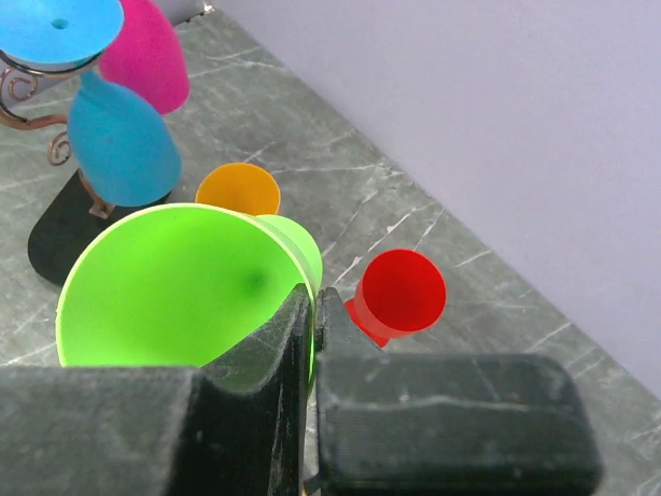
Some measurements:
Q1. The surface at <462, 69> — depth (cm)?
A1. 47.0 cm

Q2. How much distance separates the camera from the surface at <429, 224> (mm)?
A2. 631 mm

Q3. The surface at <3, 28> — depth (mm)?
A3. 246 mm

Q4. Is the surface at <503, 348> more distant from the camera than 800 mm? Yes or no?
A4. no

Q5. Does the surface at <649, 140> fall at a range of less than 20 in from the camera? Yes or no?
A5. yes

